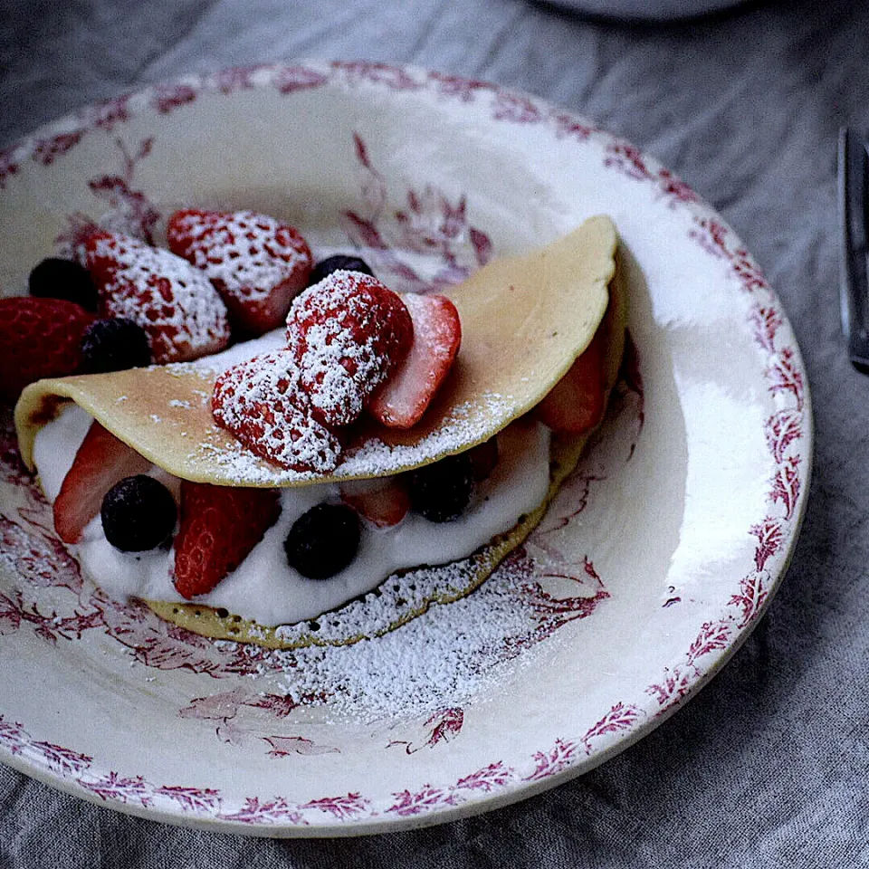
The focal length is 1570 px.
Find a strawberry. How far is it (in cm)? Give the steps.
Pixel: (347, 342)
Edges: (329, 424), (361, 273)
Apparent span = sqrt((361 - 329)**2 + (424 - 273)**2) = 154 px
Physical span ~ 3.6 cm
Distance = focal length * physical span / apparent span = 1570 * 3.6 / 154 = 36.7 cm
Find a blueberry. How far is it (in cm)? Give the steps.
Pixel: (138, 514)
Edges: (116, 549), (158, 481)
Apparent span = sqrt((158 - 116)**2 + (549 - 481)**2) = 80 px
Physical span ~ 1.9 cm
Distance = focal length * physical span / apparent span = 1570 * 1.9 / 80 = 37.3 cm
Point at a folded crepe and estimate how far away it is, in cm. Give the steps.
Pixel: (463, 411)
Edges: (29, 465), (622, 329)
Apparent span = sqrt((622 - 29)**2 + (465 - 329)**2) = 608 px
Physical span ~ 14.8 cm
Distance = focal length * physical span / apparent span = 1570 * 14.8 / 608 = 38.2 cm
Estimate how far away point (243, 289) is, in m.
0.416
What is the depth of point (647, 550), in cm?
37.0
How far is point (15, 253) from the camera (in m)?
0.423
